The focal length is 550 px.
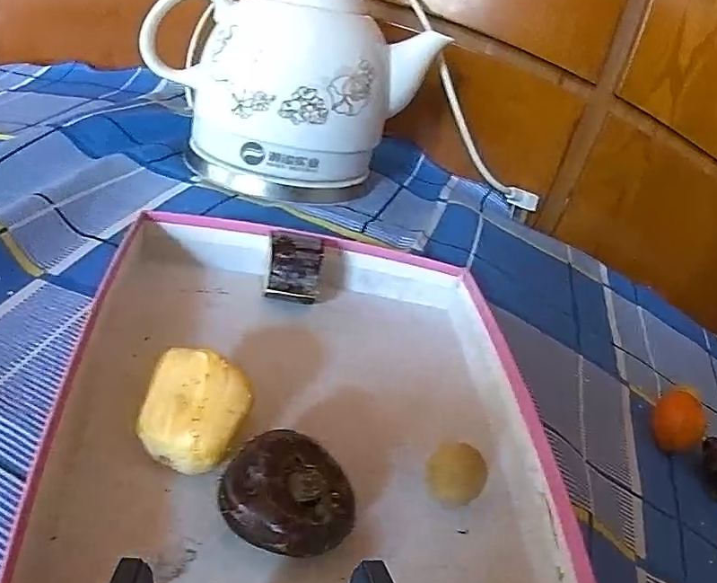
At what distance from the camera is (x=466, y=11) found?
1.630 ft

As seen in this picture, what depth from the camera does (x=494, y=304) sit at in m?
0.37

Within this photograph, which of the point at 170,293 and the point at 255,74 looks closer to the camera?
the point at 170,293

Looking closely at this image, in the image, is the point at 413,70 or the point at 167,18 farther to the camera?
the point at 167,18

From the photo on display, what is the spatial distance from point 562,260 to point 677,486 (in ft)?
0.82

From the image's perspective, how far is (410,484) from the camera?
0.21 meters

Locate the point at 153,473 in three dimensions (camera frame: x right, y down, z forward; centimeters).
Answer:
(-7.2, 6.4, 17.8)

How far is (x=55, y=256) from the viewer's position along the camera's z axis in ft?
0.92

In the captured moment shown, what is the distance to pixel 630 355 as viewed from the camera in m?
0.40

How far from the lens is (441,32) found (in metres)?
0.52

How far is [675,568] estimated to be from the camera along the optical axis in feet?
0.76

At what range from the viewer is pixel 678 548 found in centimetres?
24.4

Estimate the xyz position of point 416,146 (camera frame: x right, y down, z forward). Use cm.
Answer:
(6.6, -15.7, 58.0)

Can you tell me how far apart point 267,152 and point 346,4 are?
131 mm

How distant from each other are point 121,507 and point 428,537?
0.373 ft

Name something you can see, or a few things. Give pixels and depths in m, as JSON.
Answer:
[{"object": "tray", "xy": [287, 491], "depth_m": 0.163}]

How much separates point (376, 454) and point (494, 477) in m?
0.06

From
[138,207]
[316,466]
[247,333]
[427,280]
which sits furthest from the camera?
[138,207]
